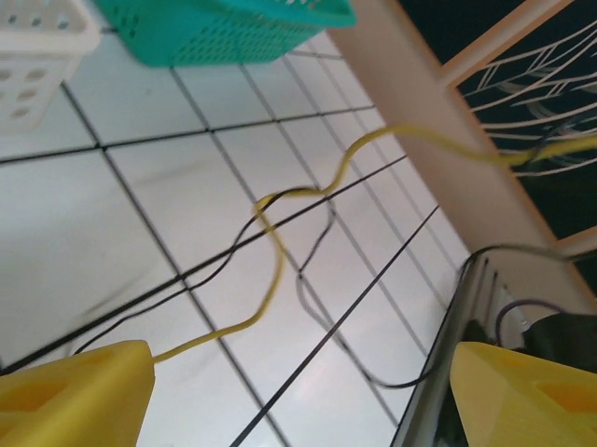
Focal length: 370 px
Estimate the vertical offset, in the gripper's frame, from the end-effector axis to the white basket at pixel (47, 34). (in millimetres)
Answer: 76 mm up
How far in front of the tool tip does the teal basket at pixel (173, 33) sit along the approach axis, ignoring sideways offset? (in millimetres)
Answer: 229 mm
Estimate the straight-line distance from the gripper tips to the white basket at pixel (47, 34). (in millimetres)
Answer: 162 mm
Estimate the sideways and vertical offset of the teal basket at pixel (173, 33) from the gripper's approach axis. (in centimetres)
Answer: 9.2 cm to the left, 8.0 cm up
